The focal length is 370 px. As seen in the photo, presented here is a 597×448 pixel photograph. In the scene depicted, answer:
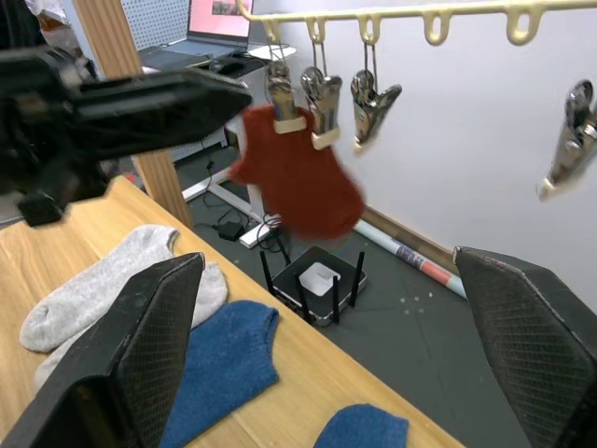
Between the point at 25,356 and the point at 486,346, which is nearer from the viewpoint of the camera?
the point at 486,346

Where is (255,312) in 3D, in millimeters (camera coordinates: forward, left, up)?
(363, 44, -91)

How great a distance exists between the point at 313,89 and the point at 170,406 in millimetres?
174

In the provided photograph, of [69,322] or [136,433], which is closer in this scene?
[136,433]

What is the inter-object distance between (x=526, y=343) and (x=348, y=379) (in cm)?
26.9

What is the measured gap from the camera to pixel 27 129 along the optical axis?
13.5 cm

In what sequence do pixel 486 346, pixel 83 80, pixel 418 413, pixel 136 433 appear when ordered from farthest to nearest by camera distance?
1. pixel 418 413
2. pixel 83 80
3. pixel 486 346
4. pixel 136 433

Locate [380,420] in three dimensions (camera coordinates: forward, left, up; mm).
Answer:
(284, -64, -157)

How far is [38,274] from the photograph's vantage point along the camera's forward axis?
43.5 centimetres

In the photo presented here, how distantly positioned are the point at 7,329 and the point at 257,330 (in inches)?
10.61

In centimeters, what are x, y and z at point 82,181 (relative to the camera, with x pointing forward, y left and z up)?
(15.5, 9.3, 1.7)

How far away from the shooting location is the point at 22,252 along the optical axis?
46.8 cm

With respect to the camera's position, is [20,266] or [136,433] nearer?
[136,433]

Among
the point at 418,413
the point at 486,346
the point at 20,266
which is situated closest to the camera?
the point at 486,346

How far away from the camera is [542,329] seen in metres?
0.068

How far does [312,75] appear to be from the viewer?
0.663ft

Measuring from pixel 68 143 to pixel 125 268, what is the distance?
0.307m

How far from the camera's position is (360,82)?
0.204 metres

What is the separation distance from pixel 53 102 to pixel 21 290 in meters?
0.387

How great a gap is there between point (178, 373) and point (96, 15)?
444 millimetres

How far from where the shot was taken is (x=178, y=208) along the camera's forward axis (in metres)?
0.556

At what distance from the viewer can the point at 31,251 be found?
46.9 cm

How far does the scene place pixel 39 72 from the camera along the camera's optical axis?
5.00 inches
